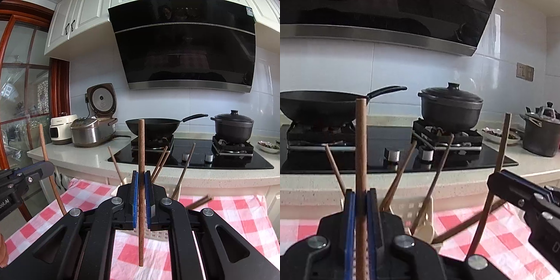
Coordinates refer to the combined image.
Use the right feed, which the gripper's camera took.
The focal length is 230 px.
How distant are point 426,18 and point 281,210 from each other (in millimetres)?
856

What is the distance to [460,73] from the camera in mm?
1183

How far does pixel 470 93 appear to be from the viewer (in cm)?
84.2

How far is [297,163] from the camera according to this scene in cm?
52.7

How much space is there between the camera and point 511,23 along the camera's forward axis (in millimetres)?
1236

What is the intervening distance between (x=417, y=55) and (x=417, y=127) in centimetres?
38.3

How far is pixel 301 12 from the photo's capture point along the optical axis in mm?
682

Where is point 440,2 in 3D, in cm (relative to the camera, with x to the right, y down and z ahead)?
(11.1, -54.4, 83.3)

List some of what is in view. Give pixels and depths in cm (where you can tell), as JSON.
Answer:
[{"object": "holder", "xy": [415, 212], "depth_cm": 38.7}, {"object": "upright chopstick", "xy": [360, 154]}]

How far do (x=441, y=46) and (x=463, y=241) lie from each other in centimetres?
81.1

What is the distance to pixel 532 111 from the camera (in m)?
1.504

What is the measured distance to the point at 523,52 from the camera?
52.37 inches

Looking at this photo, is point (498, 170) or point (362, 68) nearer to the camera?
point (498, 170)

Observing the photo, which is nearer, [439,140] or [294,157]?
[294,157]

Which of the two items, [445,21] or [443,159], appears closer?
[443,159]

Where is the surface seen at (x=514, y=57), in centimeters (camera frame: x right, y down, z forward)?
(60.9, -48.8, 131.0)

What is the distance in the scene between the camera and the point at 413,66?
3.503 ft

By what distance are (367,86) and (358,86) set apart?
3.9 cm
